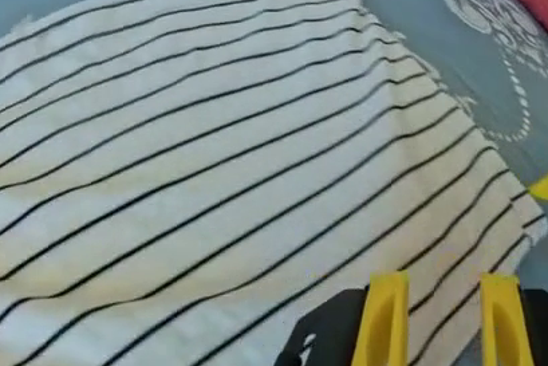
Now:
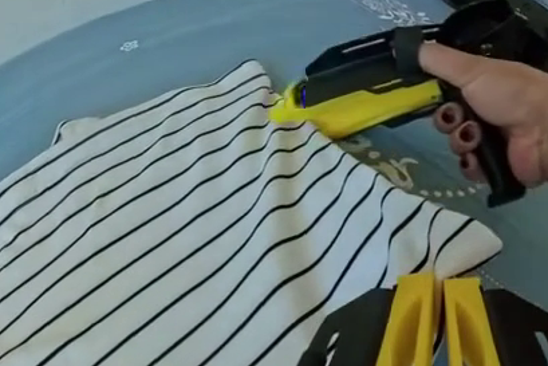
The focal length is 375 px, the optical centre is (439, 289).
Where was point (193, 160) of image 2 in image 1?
[300, 40]
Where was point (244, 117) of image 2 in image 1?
[345, 17]
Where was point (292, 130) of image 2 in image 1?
[389, 44]
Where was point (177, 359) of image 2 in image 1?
[302, 220]
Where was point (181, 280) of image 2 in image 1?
[300, 148]
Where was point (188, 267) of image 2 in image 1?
[305, 138]
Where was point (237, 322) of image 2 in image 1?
[358, 197]
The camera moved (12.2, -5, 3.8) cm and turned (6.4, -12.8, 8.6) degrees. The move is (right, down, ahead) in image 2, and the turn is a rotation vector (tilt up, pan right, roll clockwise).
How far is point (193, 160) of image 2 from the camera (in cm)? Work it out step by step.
Same point in image 1: (300, 40)
Lens distortion: too large to triangulate
Estimated depth ~ 25.9 cm
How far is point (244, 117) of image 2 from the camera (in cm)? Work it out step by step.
Same point in image 1: (345, 17)
Lens distortion: too large to triangulate
Estimated depth ~ 29.4 cm
